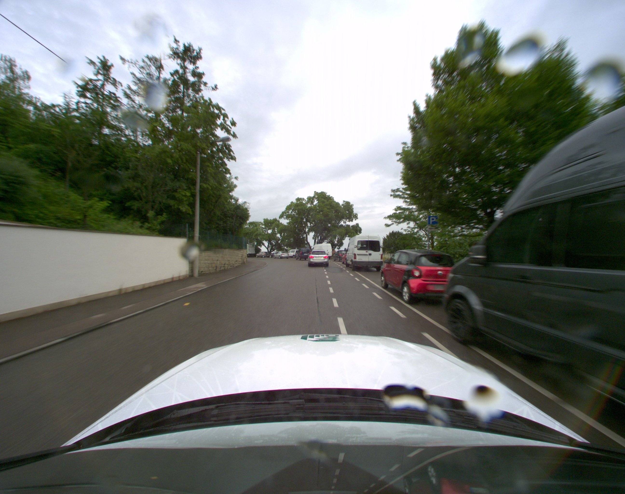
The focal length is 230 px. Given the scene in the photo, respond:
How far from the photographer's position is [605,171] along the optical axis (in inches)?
83.7

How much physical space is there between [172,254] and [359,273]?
10.4 m

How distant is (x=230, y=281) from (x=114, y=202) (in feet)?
32.9

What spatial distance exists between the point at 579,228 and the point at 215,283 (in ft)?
38.7

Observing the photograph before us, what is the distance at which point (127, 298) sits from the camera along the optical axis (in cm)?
784

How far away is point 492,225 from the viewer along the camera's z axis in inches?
134

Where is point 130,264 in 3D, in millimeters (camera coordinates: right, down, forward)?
(-7581, 734, 9497)

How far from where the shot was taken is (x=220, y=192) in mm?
15254

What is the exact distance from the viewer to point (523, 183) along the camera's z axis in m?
3.02

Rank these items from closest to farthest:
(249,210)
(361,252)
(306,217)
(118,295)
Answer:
(118,295) → (361,252) → (249,210) → (306,217)

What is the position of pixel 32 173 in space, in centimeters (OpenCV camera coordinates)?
(-1033, -259, 849)

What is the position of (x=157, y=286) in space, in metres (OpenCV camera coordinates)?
(-6.99, 1.78, 10.24)

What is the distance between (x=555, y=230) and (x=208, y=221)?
20798 millimetres

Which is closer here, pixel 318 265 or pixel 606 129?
pixel 606 129

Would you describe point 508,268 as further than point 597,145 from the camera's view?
Yes

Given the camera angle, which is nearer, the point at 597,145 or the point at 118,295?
the point at 597,145

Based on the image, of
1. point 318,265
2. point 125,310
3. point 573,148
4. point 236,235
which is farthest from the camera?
point 236,235

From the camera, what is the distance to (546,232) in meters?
2.59

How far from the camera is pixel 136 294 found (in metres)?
8.81

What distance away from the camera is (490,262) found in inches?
134

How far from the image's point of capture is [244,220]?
2275cm

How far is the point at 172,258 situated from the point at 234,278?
328cm

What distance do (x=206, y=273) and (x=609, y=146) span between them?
16993mm
